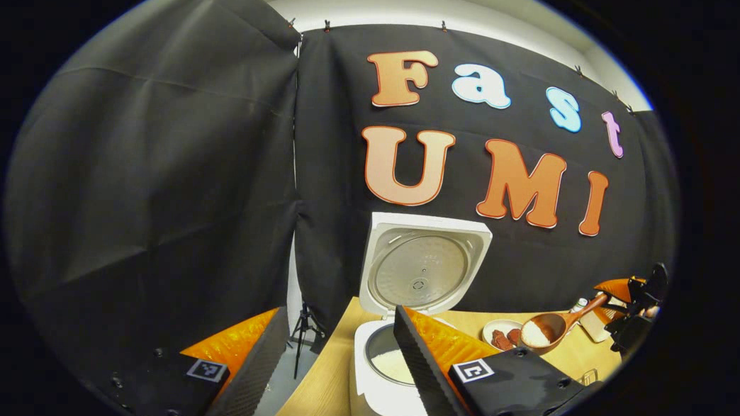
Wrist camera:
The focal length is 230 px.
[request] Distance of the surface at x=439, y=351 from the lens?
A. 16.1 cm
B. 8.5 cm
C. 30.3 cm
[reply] B
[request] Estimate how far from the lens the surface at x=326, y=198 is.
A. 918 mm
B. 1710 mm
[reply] A
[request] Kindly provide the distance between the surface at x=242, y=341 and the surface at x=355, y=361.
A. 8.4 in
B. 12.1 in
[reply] B
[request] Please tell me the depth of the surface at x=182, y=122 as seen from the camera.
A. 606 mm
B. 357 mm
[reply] B
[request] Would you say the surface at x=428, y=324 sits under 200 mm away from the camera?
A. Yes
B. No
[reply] A
